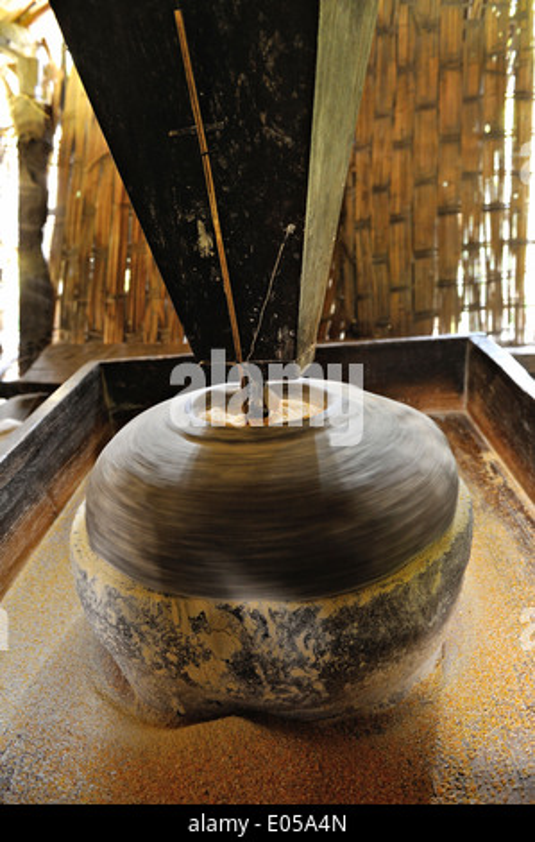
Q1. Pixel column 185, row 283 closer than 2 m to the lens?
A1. yep

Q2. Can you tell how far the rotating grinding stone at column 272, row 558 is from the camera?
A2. Roughly 1.21 m from the viewpoint.

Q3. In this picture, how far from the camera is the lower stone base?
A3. It's 1.23 m away.

